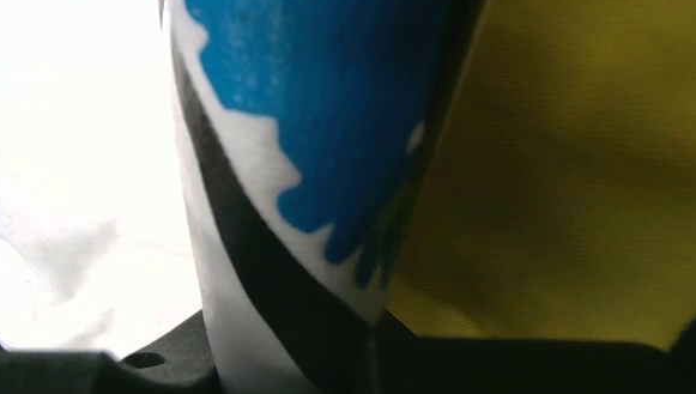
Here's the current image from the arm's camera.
- Find the distance between the spot at pixel (574, 365) and the camera. (Unit: inches) Number only.
= 1.3
- What depth would a depth sensor at the camera report for the spot at pixel (431, 387)? (Unit: inches) Number only.
= 1.3
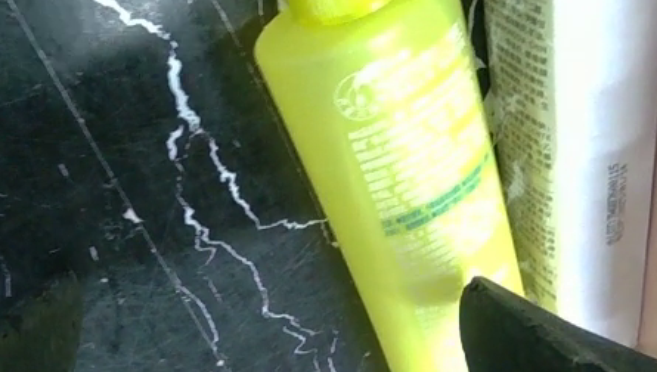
- Find the distance between the spot at pixel (108, 78) and the camera. (Unit: inches) Number only.
= 5.0
- What depth would a depth sensor at the camera report for the spot at pixel (335, 256)? (Unit: inches) Number only.
= 7.1
